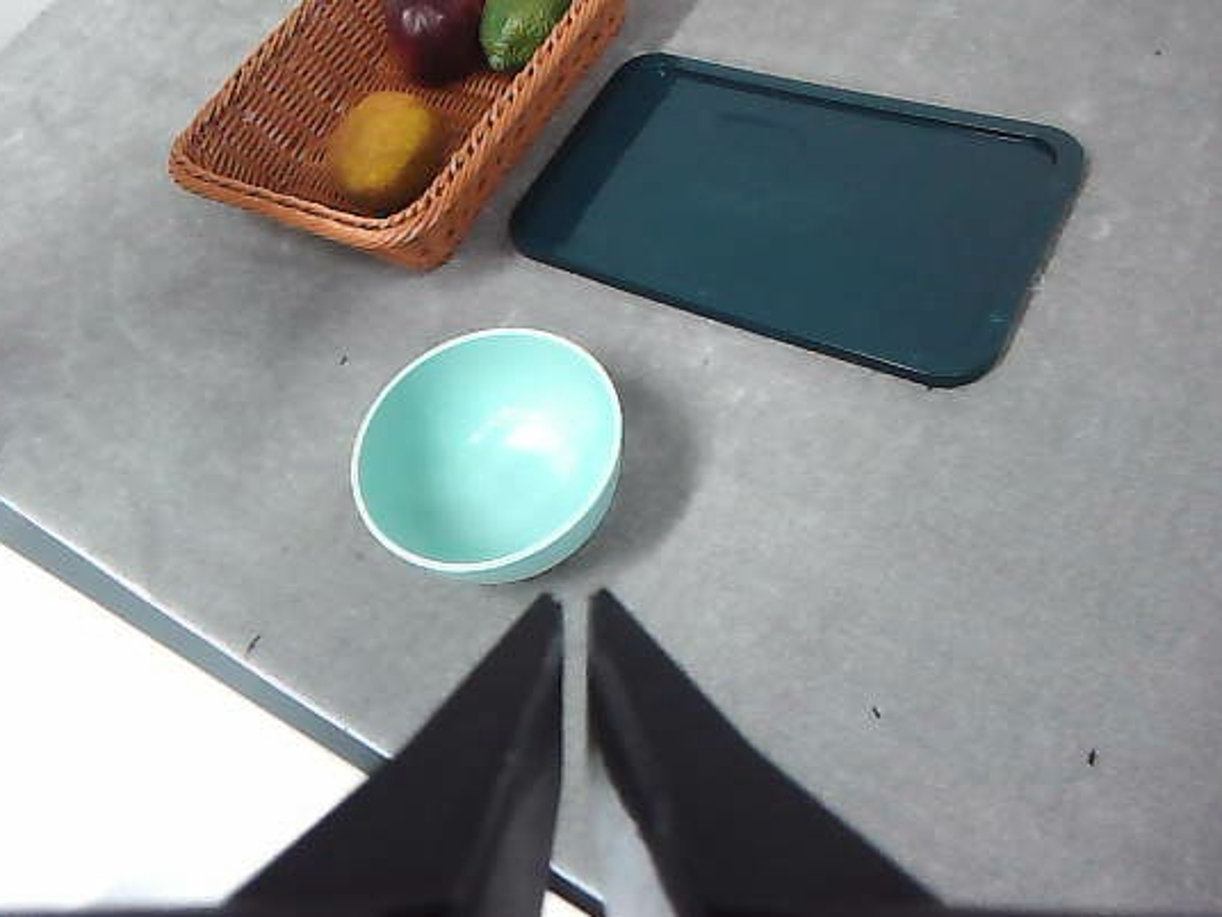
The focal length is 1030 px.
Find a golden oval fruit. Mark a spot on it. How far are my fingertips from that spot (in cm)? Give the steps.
Where the fingertips would meet: at (578, 627), depth ≈ 12.3 cm
Golden oval fruit: at (386, 147), depth ≈ 56.4 cm
Ahead = object depth − fingertip depth = 56.4 − 12.3 = 44.1 cm
Right of the fingertips ≈ -10.2 cm
Down from the fingertips ≈ -15.8 cm
Straight-line distance = √(ahead² + right² + down²) = √(44.1² + (-10.2)² + (-15.8)²) = 47.9 cm
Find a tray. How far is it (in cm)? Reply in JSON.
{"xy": [805, 211], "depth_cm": 53.4}
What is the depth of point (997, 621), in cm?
40.1
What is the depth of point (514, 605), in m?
0.454
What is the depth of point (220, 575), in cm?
49.7
